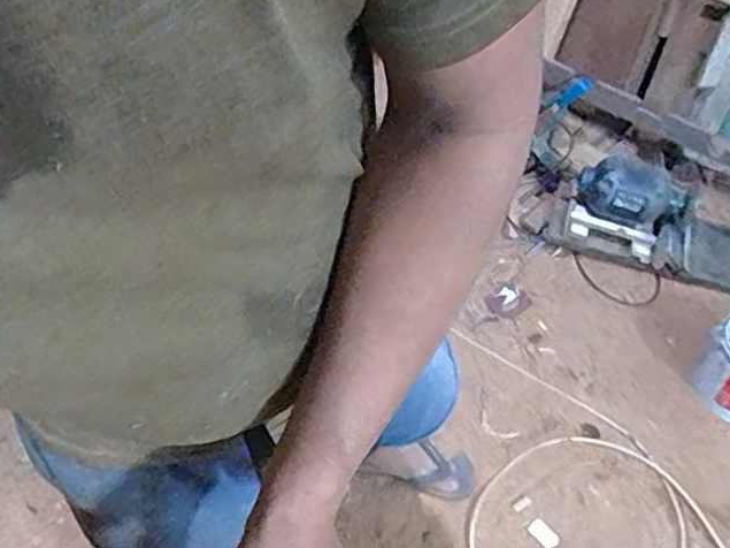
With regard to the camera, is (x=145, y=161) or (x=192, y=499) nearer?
(x=145, y=161)

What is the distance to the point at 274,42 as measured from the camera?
0.723 feet

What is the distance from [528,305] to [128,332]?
1484 millimetres

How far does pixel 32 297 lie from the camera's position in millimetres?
262

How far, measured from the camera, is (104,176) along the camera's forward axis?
23.5 cm

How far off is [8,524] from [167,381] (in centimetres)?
122.1

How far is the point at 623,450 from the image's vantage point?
1.442 metres

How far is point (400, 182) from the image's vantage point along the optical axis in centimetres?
34.6

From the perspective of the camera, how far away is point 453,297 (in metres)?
0.347

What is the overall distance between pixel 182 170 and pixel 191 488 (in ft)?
1.279

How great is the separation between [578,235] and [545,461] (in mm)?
625

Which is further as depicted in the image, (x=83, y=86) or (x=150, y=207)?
(x=150, y=207)

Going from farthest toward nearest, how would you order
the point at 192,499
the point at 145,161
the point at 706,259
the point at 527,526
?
1. the point at 706,259
2. the point at 527,526
3. the point at 192,499
4. the point at 145,161

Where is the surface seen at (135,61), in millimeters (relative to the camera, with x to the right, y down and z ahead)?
(-68, -62, 202)

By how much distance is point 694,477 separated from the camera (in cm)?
141.8

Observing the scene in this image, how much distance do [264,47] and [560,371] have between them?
58.14 inches

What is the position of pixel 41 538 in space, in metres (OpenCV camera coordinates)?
(-0.623, 0.509, 1.289)

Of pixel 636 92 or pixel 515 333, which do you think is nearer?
pixel 515 333

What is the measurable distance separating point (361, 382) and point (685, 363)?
1.407m

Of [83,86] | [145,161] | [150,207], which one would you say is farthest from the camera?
[150,207]

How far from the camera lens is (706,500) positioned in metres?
1.384

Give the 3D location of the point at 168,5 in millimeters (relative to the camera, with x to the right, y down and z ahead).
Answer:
(-56, -76, 194)

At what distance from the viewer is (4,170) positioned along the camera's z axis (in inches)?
8.47
